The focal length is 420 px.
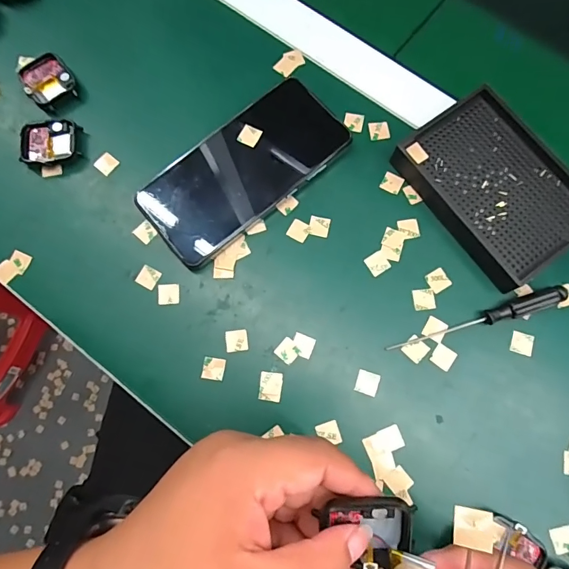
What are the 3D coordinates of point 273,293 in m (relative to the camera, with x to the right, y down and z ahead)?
(-0.009, 0.007, 0.315)

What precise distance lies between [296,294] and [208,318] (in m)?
0.07

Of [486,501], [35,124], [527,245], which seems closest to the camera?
[486,501]

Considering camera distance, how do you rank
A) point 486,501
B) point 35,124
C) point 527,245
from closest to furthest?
1. point 486,501
2. point 527,245
3. point 35,124

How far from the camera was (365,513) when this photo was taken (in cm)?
19.7

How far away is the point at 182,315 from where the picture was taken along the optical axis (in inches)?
12.42

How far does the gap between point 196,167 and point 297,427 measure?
0.680 ft

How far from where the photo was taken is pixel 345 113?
348 millimetres

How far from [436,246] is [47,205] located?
0.31 m

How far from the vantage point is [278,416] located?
0.29m

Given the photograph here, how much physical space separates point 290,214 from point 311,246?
30 mm

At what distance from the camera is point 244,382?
300 millimetres

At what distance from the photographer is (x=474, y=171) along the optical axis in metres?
0.32

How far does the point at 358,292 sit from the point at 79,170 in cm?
24.6

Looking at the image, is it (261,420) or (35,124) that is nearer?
(261,420)

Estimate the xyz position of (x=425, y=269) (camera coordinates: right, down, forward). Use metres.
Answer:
(0.107, -0.011, 0.317)

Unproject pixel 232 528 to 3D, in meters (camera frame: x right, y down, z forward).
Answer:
(-0.021, 0.098, 0.168)

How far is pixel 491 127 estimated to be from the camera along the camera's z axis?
0.33 metres

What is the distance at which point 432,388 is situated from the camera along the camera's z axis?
298mm

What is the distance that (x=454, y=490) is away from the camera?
0.28 m

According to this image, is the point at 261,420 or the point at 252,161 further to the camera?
the point at 252,161

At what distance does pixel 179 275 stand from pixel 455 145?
23.4cm
